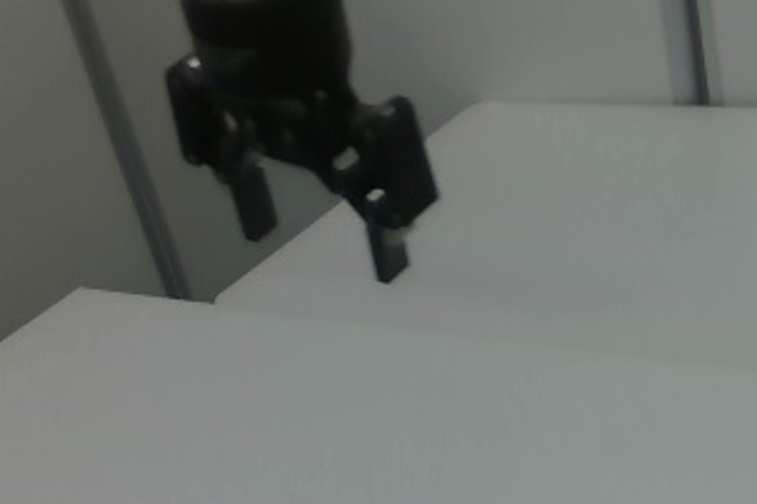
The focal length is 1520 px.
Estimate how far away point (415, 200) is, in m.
0.762
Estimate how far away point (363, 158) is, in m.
0.770
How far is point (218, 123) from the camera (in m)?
0.821
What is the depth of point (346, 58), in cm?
74.0
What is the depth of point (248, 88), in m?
0.721
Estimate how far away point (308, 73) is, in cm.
72.3
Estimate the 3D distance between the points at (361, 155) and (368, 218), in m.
0.035
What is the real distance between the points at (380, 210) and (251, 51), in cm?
10.4
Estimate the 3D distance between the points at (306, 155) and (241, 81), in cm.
5.5
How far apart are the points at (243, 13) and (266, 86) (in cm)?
3.6
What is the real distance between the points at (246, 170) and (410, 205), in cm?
11.8
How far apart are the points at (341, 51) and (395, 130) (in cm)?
4.7
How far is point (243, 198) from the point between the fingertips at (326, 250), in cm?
5.2
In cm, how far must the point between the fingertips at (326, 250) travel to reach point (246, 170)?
6.0
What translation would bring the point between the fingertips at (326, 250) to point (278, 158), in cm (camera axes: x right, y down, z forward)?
-1.7, -4.2, -4.7
